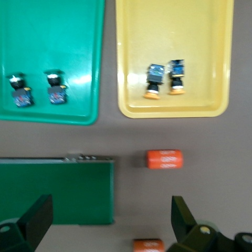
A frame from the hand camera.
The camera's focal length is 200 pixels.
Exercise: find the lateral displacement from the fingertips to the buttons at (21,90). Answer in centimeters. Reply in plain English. Measured sideways from the fingers, the position of the buttons at (21,90) is 22.9 centimeters left.
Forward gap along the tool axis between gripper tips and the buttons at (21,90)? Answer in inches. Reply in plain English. Depth-wise, along the approach, the buttons at (21,90) lies in front of the fingers by 12.4 inches.
